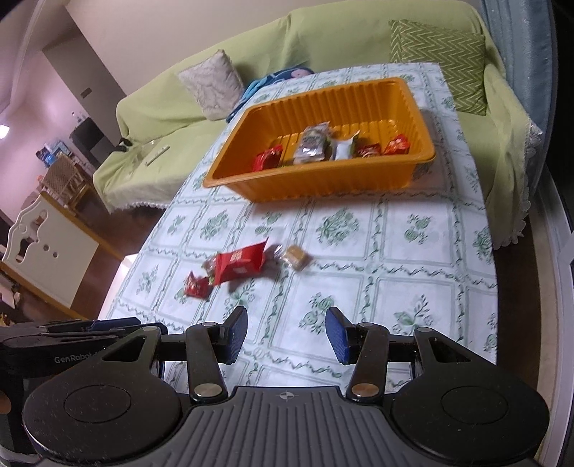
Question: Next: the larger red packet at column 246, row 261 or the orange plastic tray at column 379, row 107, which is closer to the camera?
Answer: the larger red packet

